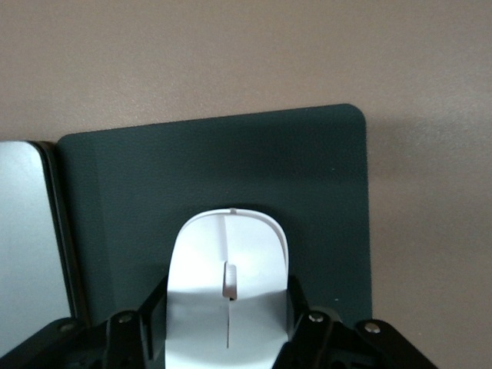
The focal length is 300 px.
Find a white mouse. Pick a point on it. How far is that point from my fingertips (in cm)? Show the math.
Where the fingertips would meet: at (229, 300), depth ~ 16.4 cm
White mouse: at (229, 267), depth ~ 13.9 cm
Ahead = object depth - fingertip depth = 13.9 - 16.4 = -2.5 cm
Right of the fingertips ~ 0.1 cm
Down from the fingertips ~ -2.5 cm
Distance = sqrt(ahead**2 + right**2 + down**2) = sqrt((-2.5)**2 + 0.1**2 + (-2.5)**2) = 3.5 cm
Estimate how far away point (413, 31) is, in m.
0.146
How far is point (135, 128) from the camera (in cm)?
15.4
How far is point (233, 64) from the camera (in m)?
0.149
